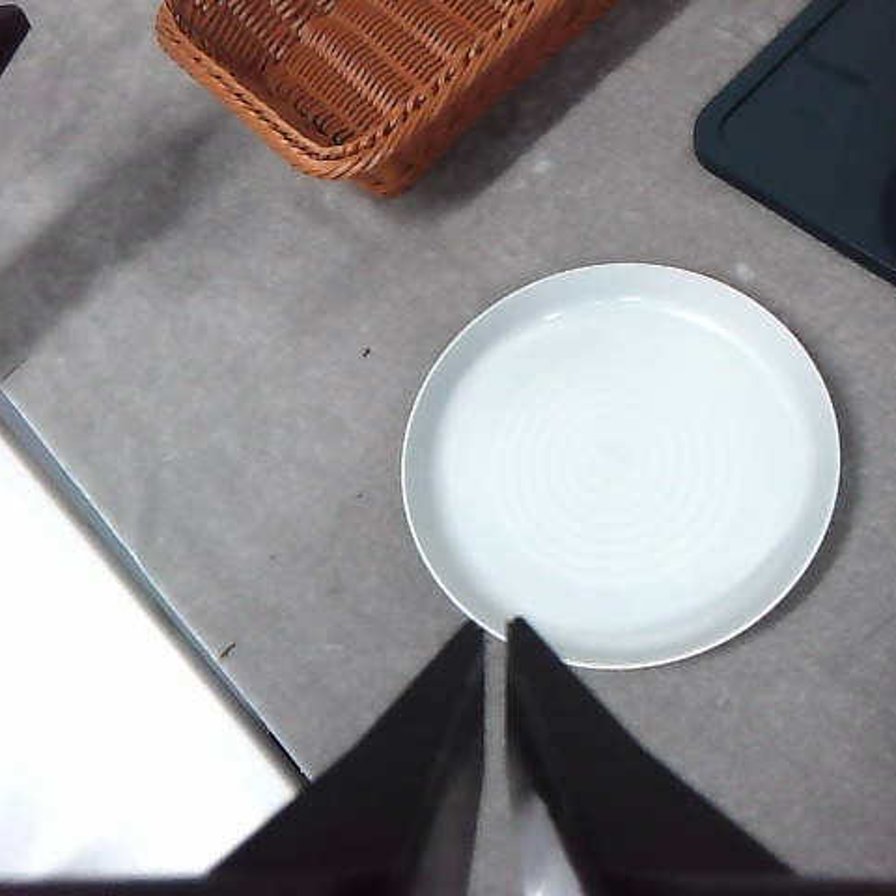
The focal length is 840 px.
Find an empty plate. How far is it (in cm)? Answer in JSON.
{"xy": [624, 462], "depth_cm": 37.2}
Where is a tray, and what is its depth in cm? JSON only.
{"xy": [850, 168], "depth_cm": 40.0}
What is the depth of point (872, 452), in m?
0.35
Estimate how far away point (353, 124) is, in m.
0.48
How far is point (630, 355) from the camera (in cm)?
39.1
